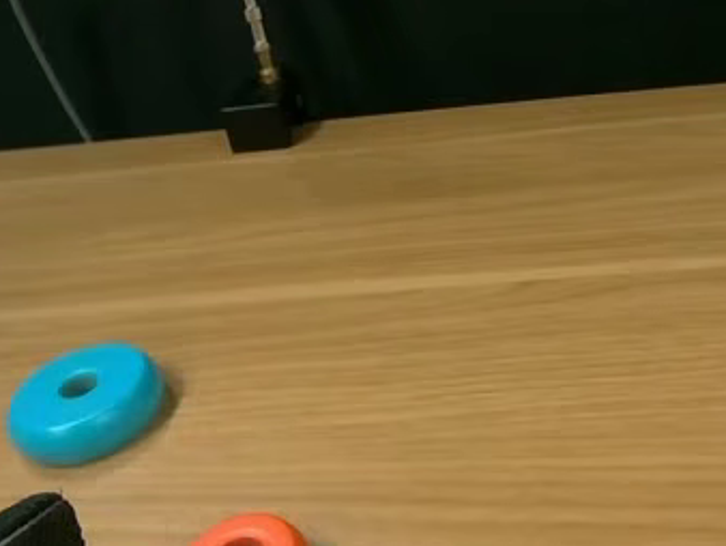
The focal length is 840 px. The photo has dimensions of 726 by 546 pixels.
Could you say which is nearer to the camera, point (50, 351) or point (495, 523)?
point (495, 523)

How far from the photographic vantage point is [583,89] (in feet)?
2.33

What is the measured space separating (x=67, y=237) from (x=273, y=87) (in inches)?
7.10

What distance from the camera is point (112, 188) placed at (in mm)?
609

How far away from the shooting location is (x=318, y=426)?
13.91 inches

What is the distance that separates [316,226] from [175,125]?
355 mm

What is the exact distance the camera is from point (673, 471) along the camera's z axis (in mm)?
291

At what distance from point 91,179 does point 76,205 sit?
0.04 metres

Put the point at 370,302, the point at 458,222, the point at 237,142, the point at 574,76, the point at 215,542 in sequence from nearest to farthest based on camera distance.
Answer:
the point at 215,542, the point at 370,302, the point at 458,222, the point at 237,142, the point at 574,76

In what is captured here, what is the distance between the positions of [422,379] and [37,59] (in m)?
0.59

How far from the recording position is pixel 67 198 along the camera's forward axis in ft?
2.00

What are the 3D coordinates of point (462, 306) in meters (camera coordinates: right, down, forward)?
(0.049, 0.016, 0.405)

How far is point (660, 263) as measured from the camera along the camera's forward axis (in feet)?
1.31

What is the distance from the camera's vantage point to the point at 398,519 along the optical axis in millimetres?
302

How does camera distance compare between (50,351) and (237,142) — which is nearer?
(50,351)

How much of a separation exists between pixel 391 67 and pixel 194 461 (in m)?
0.48

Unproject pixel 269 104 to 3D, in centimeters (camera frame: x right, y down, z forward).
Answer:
(-6.5, -12.0, 60.4)

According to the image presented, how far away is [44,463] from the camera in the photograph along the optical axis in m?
0.37

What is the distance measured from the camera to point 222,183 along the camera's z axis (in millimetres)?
581

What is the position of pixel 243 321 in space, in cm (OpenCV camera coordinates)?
(-5.8, 2.4, 43.3)

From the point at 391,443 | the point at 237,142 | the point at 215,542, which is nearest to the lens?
the point at 215,542

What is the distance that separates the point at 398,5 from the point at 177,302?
14.76 inches

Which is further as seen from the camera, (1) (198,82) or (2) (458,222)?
(1) (198,82)
